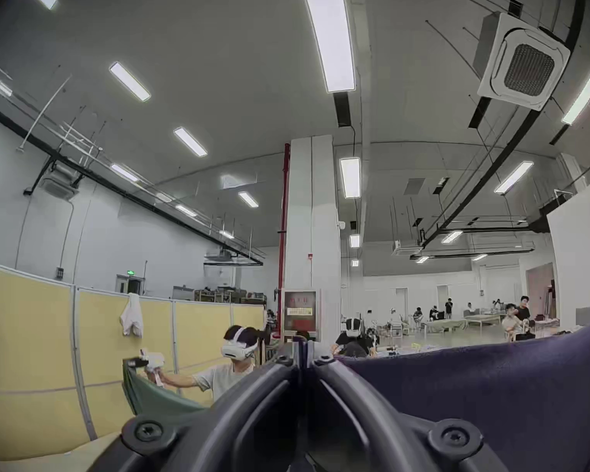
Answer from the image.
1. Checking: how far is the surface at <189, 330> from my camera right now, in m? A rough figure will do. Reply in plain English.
The surface at <189, 330> sits 1.9 m from the camera.
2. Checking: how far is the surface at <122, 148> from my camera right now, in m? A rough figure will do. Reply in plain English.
The surface at <122, 148> sits 4.9 m from the camera.
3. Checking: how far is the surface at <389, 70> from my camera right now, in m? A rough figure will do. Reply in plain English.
The surface at <389, 70> sits 3.0 m from the camera.
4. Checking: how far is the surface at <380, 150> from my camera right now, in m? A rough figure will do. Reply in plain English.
The surface at <380, 150> sits 5.1 m from the camera.
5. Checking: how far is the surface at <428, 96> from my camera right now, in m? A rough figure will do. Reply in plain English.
The surface at <428, 96> sits 3.3 m from the camera.
